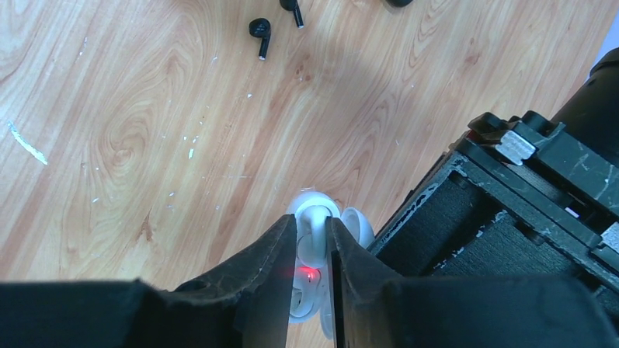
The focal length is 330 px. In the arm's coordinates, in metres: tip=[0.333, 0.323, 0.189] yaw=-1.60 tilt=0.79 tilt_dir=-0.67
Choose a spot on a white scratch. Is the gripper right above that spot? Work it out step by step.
White scratch: pixel (37, 154)
Going straight down, the gripper lands at: (312, 224)
Offset right in the picture ~ -0.125 m
Offset up in the picture ~ 0.017 m
Picture right, in the arm's axes = (cos(yaw), sin(yaw)) = (cos(-1.60), sin(-1.60)) = (-0.029, -1.000)
Picture up, in the arm's axes = (-sin(yaw), cos(yaw)) = (1.000, -0.029)
Move = offset right * picture right + offset up * picture up = -0.125 * (-0.029, -1.000) + 0.017 * (1.000, -0.029) = (0.021, 0.125) m
Target = tip + move = (0.333, 0.323) + (0.021, 0.125) = (0.354, 0.448) m
Distance to move = sqrt(0.021**2 + 0.125**2) = 0.127 m
Lined up (within 0.02 m)? 0.127 >= 0.02, so no
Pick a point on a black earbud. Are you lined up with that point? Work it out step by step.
Black earbud: pixel (259, 25)
Going straight down, the gripper lands at: (312, 224)
Offset right in the picture ~ 0.040 m (as if seen from straight overhead; perspective puts the point's pixel left of the landing spot)
Offset up in the picture ~ 0.112 m
Picture right, in the arm's axes = (cos(yaw), sin(yaw)) = (cos(-1.60), sin(-1.60)) = (-0.029, -1.000)
Picture up, in the arm's axes = (-sin(yaw), cos(yaw)) = (1.000, -0.029)
Move = offset right * picture right + offset up * picture up = 0.040 * (-0.029, -1.000) + 0.112 * (1.000, -0.029) = (0.111, -0.043) m
Target = tip + move = (0.333, 0.323) + (0.111, -0.043) = (0.444, 0.280) m
Distance to move = sqrt(0.111**2 + (-0.043)**2) = 0.119 m
Lined up (within 0.02 m)? 0.119 >= 0.02, so no
